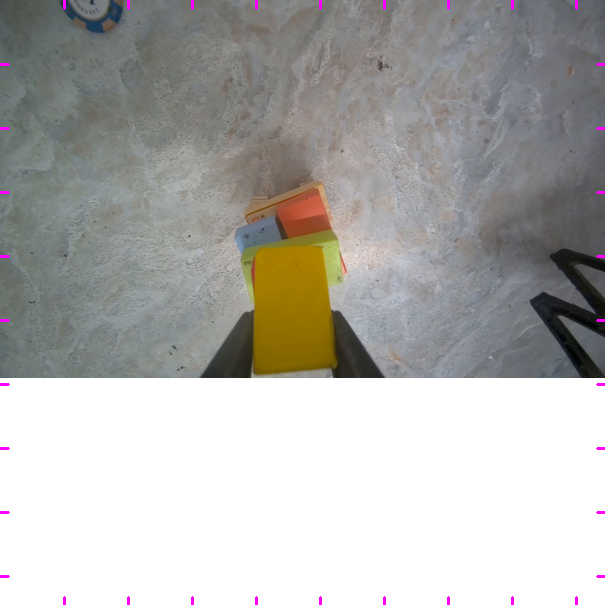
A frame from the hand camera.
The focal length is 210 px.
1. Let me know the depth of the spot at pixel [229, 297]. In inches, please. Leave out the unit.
8.5
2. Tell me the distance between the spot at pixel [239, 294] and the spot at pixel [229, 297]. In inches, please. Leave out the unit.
0.4
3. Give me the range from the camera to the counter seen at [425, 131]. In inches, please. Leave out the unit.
7.5
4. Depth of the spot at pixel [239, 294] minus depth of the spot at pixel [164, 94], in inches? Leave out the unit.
1.9
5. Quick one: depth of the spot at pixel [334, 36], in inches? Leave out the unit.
6.6
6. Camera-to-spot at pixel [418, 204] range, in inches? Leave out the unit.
8.2
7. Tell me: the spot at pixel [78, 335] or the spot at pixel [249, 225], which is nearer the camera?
spot at pixel [249, 225]
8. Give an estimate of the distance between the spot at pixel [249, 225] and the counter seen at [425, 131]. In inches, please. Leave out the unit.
6.9
